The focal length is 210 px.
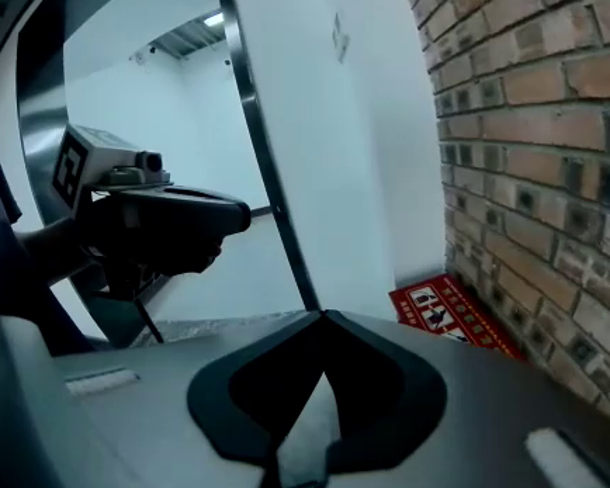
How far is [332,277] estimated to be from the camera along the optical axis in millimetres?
891

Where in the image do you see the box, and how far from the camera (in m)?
(456, 312), 0.446 m

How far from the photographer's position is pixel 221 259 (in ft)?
8.437

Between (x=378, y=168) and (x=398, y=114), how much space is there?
5.89 inches

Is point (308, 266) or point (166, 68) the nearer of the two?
point (308, 266)

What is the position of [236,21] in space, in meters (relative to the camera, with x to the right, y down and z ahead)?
(-0.258, -0.729, 0.474)

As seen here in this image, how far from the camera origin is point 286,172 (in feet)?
2.315

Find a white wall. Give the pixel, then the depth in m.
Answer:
[329,93], 0.573 m

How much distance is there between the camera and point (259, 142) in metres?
0.659

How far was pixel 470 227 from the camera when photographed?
432 mm

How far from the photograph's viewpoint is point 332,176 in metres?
0.698

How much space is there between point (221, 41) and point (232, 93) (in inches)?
41.76

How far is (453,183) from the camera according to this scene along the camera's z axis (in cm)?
45.4

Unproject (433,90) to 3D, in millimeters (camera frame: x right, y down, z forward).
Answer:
(321, -376, 388)

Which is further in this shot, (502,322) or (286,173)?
(286,173)

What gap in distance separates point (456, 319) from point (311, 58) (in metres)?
0.854

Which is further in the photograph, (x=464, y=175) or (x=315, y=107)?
(x=315, y=107)

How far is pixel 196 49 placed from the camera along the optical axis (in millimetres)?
2678

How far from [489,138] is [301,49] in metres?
0.611
